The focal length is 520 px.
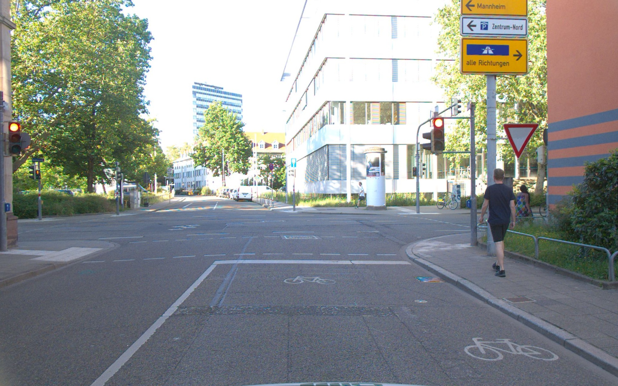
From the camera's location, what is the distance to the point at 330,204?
134ft

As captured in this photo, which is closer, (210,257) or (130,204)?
(210,257)

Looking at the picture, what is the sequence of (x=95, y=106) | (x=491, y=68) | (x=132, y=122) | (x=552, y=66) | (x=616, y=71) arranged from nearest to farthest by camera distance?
(x=491, y=68) < (x=616, y=71) < (x=552, y=66) < (x=95, y=106) < (x=132, y=122)

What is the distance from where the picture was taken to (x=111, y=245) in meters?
15.8

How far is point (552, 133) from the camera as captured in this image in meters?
17.2

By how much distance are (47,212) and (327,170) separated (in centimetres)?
2345

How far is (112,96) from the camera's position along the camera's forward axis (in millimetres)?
34864

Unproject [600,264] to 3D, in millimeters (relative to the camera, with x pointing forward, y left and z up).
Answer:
(8561, -4724, -1166)

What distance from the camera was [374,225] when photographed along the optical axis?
70.4 ft

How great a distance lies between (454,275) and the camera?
9363 millimetres

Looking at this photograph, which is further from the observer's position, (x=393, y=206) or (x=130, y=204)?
(x=130, y=204)

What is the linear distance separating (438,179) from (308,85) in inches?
780

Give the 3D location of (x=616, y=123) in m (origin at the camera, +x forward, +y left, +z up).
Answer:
(14.20, -8.26, 1.74)

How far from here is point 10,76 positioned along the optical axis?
14.5m

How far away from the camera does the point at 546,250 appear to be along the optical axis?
33.2 feet

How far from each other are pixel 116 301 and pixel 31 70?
80.5 feet

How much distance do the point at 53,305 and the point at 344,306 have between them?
13.8 ft

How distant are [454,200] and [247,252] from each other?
25801mm

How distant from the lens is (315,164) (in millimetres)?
55896

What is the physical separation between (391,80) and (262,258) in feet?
127

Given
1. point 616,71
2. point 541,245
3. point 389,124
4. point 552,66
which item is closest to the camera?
point 541,245

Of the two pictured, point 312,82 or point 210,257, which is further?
point 312,82

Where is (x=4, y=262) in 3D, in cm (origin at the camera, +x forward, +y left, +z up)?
(1146, 684, -153)
